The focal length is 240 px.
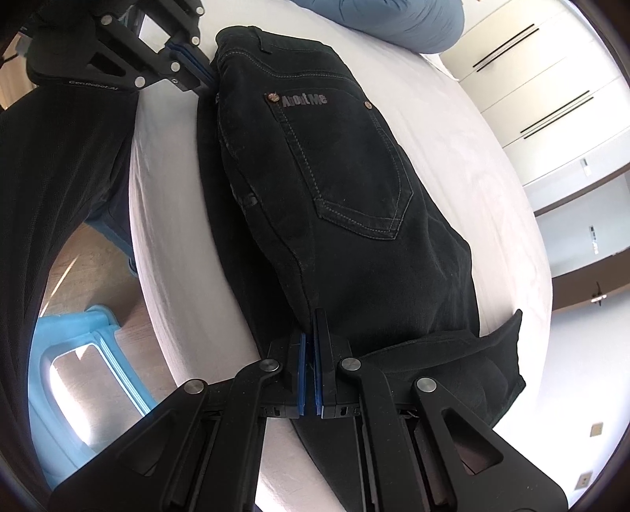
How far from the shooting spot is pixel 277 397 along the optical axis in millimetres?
69

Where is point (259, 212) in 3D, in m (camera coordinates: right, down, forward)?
(-0.030, -0.025, 0.141)

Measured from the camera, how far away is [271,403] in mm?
68

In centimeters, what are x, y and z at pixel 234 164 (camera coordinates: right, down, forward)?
(-4.8, -5.7, 14.5)

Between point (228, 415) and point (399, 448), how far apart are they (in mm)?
47

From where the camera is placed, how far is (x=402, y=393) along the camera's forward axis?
6.6 cm

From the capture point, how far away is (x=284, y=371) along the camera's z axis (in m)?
0.077

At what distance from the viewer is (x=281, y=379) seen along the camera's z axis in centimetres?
7.5

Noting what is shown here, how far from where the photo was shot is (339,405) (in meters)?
0.065

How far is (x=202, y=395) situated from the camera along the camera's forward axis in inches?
2.44

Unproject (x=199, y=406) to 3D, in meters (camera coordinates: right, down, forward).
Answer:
(-0.033, 0.046, 0.058)

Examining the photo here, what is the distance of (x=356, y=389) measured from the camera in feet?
0.226

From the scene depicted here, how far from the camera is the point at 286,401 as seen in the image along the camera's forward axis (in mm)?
68
